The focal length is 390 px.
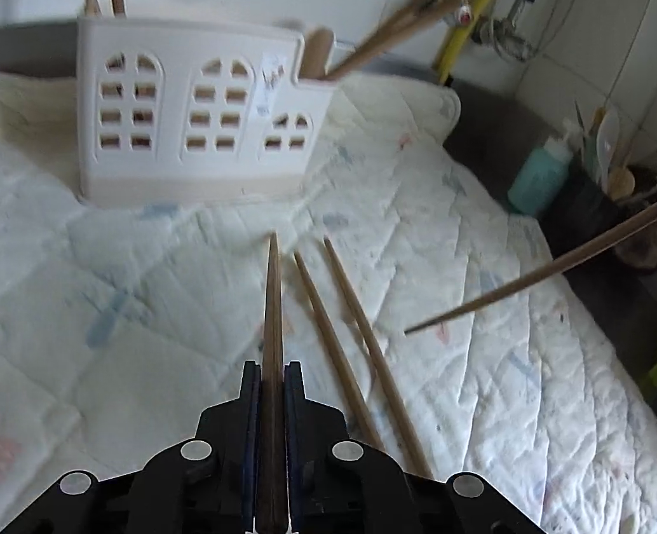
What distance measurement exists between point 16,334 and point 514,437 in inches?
12.52

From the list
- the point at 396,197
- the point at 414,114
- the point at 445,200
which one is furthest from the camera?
the point at 414,114

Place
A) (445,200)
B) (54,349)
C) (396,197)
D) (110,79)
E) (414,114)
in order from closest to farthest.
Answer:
(54,349)
(110,79)
(396,197)
(445,200)
(414,114)

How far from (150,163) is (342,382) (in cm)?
19.7

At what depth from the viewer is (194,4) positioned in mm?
314

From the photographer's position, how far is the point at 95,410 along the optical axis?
0.510 ft

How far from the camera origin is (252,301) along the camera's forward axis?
240 millimetres

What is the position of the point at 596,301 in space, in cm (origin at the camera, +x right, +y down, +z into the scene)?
(36.2, 4.2, 43.1)

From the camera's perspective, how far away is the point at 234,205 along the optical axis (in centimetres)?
30.1

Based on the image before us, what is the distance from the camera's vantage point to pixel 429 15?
0.730ft

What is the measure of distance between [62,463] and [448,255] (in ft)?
1.101

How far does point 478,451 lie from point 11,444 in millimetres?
261

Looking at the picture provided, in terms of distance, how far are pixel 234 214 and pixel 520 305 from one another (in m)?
0.270

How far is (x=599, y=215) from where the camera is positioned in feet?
1.442

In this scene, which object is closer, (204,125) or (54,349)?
(54,349)

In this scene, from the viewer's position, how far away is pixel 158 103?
0.727 ft

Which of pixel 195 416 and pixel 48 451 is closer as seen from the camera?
pixel 48 451

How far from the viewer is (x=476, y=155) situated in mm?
630

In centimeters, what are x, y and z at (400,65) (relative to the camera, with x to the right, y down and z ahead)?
(9.9, -25.5, 44.7)

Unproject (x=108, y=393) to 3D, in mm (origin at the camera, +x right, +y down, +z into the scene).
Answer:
(-107, 63, 164)

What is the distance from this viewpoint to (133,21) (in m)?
0.174

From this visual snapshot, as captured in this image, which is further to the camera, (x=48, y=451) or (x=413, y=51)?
(x=413, y=51)

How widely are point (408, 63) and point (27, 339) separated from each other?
0.507 meters
